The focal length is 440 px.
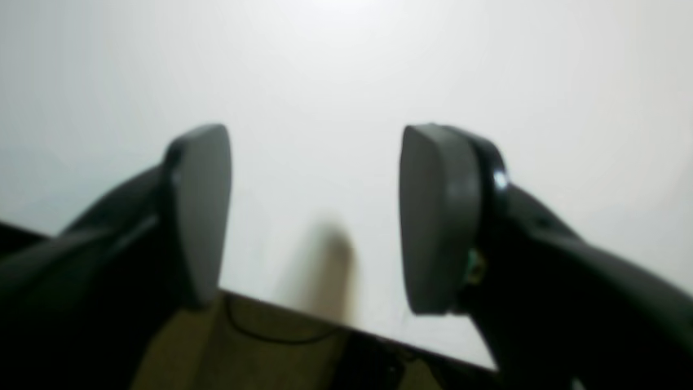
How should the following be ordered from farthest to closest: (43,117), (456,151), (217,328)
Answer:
(217,328) > (43,117) > (456,151)

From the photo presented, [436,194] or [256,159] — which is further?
[256,159]

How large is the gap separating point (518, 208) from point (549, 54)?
115mm

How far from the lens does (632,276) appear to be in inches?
2.55

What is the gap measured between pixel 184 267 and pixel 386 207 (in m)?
0.093

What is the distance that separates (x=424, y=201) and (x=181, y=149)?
48mm

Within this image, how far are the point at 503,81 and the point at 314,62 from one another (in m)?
0.071

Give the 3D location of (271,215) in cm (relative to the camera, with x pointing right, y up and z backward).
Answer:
(-2.7, -0.7, -15.5)

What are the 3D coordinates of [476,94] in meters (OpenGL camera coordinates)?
(0.048, 0.038, -0.167)

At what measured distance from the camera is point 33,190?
5.51 inches

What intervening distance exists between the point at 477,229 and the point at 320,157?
0.281 ft

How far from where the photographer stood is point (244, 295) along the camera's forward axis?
0.513ft

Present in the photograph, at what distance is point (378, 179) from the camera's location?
162 millimetres

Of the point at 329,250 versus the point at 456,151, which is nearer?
the point at 456,151

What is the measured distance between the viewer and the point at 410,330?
0.168 m

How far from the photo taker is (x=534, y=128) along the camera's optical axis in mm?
171

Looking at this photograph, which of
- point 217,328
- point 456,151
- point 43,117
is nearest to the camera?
point 456,151

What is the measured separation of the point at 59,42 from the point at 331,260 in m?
0.118

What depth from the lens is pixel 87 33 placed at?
14.1 cm

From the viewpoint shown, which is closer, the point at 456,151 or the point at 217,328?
the point at 456,151

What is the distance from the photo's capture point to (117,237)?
0.227 ft

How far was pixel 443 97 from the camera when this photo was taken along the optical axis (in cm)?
16.4

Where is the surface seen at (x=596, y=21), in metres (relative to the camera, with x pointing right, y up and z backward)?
(0.096, 0.067, -0.174)
